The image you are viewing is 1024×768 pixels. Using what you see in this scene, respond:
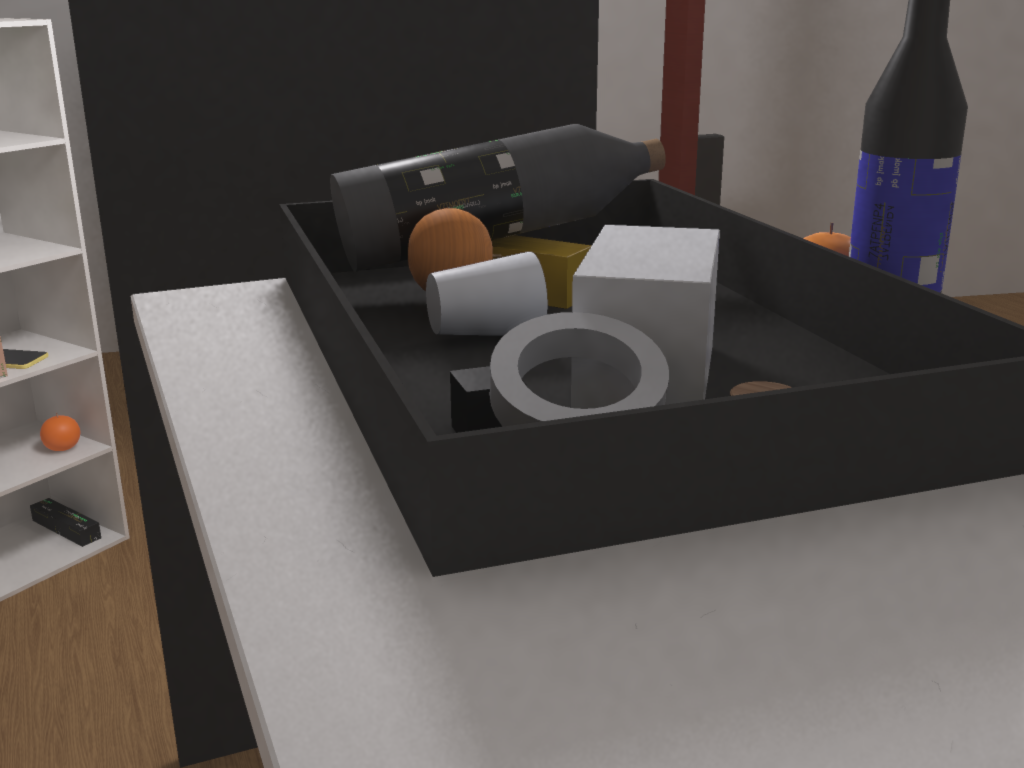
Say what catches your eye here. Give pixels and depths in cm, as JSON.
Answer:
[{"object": "cup", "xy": [487, 296], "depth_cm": 84.3}]

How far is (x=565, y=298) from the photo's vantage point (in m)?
0.960

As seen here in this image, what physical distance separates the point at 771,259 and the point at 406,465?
1.605 ft

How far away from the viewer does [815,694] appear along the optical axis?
454 mm

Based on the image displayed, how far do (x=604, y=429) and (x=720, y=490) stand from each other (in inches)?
3.27

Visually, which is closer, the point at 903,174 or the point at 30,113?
the point at 903,174

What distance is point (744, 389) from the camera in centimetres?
67.9

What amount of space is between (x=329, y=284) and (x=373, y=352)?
158 mm

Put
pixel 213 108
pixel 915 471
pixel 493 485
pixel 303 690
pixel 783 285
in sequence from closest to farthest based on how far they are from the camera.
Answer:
pixel 303 690, pixel 493 485, pixel 915 471, pixel 783 285, pixel 213 108

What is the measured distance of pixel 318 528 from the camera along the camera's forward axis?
593mm

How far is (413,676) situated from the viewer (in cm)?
46.8

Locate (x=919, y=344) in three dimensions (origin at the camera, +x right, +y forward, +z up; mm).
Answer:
(291, 768, 28)

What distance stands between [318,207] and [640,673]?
70.5 cm

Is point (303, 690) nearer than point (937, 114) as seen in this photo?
Yes

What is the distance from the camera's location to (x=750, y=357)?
2.757 ft

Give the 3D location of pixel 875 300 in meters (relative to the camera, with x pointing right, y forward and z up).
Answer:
(0.274, 0.810, 0.063)

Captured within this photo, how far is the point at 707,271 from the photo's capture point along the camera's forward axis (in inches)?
28.02

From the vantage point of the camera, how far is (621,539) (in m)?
0.573
